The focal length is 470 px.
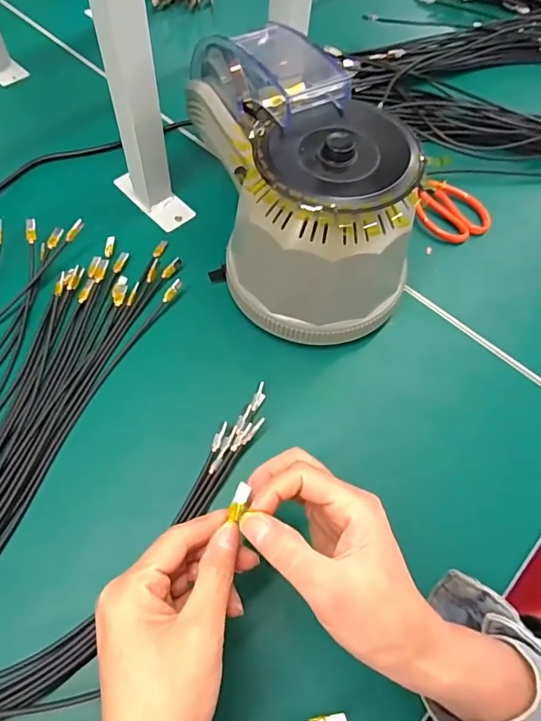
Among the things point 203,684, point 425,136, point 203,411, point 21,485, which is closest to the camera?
point 203,684

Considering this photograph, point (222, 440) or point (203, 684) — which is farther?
point (222, 440)

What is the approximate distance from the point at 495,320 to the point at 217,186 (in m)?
0.313

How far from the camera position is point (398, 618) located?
0.237m

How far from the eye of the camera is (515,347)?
455mm

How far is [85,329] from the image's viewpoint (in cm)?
40.9

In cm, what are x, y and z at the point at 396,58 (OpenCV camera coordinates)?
(16.5, -39.9, 61.2)

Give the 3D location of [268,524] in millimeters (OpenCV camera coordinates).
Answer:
(-2, 84, 247)

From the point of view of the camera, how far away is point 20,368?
1.276ft

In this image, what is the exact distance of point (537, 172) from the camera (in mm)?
556

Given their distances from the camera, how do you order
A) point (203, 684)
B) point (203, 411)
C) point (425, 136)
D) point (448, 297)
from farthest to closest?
1. point (425, 136)
2. point (448, 297)
3. point (203, 411)
4. point (203, 684)

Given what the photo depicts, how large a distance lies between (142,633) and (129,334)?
0.253 metres

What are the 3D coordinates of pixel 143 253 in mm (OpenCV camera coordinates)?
(-126, -106, 453)

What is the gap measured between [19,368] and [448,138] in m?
0.517

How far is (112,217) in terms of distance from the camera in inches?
18.56

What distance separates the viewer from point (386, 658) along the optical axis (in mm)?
237

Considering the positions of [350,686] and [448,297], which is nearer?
[350,686]

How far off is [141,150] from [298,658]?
1.383 ft

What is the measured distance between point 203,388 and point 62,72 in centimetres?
50.6

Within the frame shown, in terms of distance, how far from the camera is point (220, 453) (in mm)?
357

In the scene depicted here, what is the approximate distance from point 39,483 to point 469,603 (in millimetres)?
309

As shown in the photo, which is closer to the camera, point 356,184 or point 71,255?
point 356,184

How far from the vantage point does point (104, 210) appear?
1.559 feet
